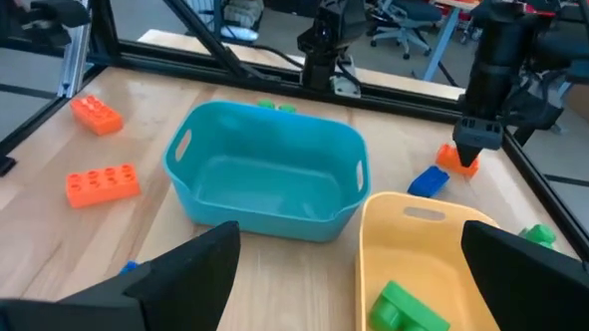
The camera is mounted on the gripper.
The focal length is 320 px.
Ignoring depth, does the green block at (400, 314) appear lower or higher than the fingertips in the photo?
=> Lower.
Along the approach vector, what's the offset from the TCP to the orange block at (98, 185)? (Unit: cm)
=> 20.5 cm.
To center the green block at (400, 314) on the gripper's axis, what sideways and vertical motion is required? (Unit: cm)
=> Right 5.8 cm; down 15.4 cm.
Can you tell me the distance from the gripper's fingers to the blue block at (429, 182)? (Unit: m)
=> 0.357 m.
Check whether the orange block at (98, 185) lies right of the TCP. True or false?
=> False.
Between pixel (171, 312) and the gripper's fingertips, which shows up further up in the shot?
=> The gripper's fingertips.
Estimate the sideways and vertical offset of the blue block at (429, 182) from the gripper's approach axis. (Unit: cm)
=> Right 13.7 cm; down 10.6 cm.
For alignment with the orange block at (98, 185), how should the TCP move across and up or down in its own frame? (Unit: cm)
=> Left 23.9 cm; down 6.7 cm.
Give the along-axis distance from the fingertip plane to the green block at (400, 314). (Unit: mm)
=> 123 mm.
